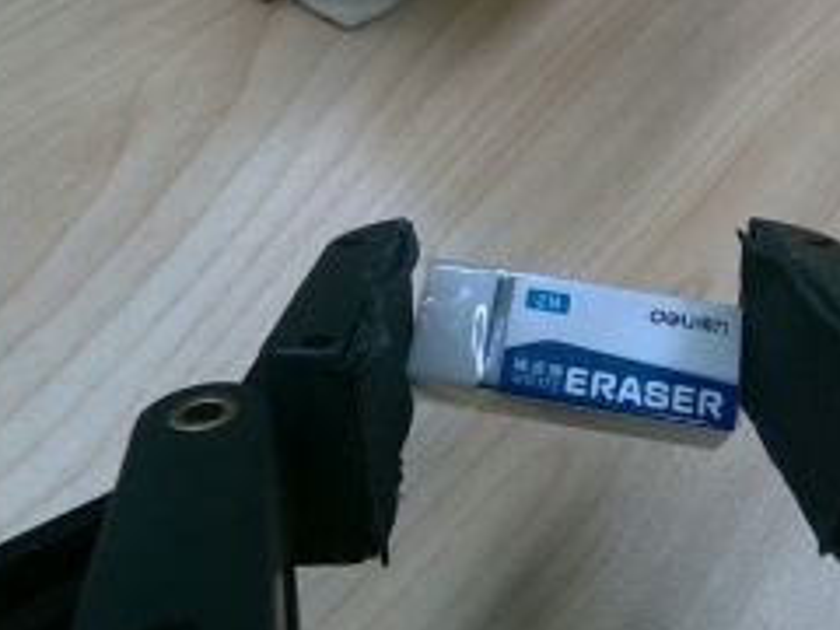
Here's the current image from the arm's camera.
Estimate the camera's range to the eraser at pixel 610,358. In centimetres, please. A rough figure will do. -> 10 cm
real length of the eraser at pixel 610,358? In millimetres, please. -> 44 mm
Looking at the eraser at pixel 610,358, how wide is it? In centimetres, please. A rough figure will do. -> 2 cm
